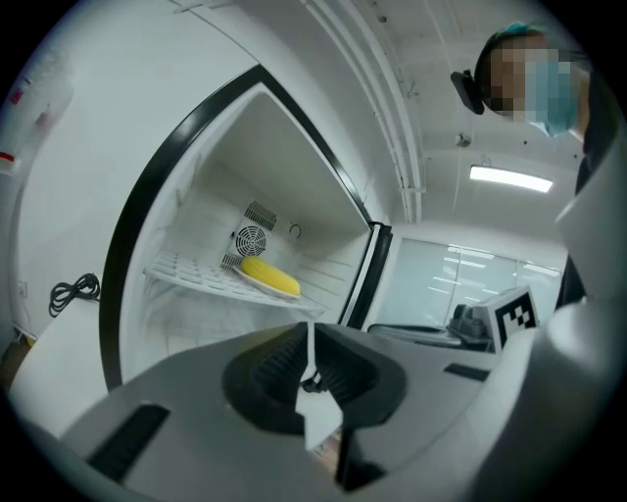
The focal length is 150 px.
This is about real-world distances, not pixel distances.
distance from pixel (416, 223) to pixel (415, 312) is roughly 1.69 m
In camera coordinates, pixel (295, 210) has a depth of 0.41 m.
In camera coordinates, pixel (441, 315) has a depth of 1.93 m.
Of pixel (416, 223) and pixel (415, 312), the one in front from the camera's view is pixel (415, 312).
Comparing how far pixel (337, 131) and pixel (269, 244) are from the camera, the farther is pixel (337, 131).
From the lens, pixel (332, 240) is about 0.43 m away.
